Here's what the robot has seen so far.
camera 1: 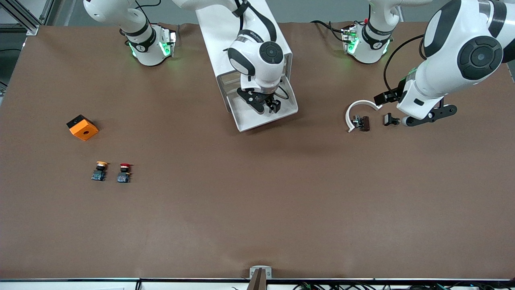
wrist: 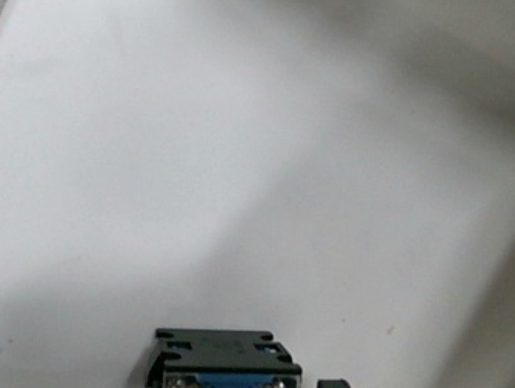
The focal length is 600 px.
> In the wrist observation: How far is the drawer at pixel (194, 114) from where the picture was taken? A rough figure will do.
Estimated at 15cm.
